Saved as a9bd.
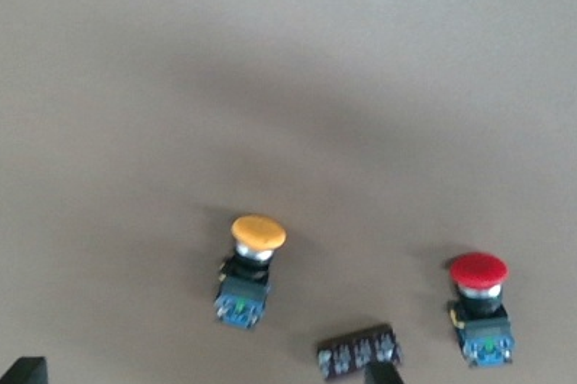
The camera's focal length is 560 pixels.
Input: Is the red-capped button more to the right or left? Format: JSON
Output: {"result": "right"}
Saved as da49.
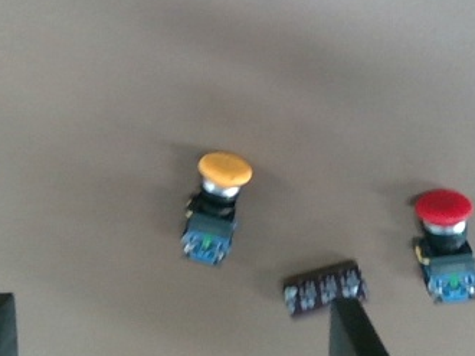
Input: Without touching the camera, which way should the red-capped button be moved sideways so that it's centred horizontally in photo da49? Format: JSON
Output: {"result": "left"}
